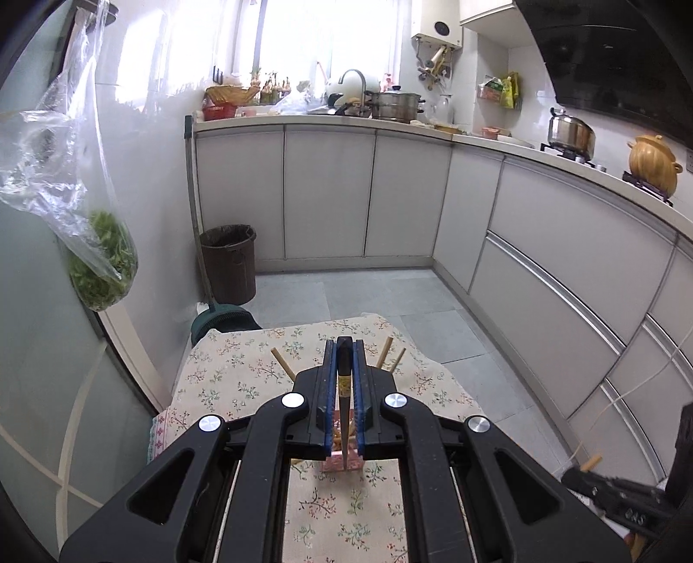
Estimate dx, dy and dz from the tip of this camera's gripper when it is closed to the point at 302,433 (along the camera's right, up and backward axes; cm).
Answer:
(-1.3, -1.0, 6.1)

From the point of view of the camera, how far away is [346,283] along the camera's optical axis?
1339 millimetres

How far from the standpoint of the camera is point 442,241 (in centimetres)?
134.4

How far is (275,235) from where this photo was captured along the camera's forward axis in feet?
4.043

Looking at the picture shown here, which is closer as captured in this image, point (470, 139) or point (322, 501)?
point (322, 501)

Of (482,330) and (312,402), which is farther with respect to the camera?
(482,330)

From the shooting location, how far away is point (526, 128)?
1136mm

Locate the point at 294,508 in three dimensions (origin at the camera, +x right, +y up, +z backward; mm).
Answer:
(-77, -336, -286)

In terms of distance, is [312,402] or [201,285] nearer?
[312,402]

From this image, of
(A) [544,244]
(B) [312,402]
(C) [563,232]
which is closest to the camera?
(B) [312,402]

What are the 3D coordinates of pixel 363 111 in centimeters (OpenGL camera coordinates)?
(9.6, 96.8, -127.5)

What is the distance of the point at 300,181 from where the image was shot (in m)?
1.115

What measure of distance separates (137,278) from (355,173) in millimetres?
972

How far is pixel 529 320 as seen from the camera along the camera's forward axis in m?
0.778

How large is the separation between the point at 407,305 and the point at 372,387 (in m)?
1.155

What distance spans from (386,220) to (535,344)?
896 mm

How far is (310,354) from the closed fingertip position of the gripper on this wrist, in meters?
0.451

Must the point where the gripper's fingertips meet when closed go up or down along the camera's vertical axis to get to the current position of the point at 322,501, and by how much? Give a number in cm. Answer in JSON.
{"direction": "down", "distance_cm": 29.5}

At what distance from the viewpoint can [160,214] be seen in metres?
0.687

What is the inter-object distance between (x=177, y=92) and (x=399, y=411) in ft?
3.628

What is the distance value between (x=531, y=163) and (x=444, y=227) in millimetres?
655

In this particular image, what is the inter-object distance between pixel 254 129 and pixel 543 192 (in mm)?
1129

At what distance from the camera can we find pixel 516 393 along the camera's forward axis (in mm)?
770

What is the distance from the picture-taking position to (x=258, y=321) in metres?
1.050

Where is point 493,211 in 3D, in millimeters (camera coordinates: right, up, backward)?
(591, 291, -934)

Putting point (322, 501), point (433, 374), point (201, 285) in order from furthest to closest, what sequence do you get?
point (201, 285), point (433, 374), point (322, 501)

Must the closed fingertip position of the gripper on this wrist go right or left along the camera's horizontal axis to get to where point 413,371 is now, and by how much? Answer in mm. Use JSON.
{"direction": "right", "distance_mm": 142}
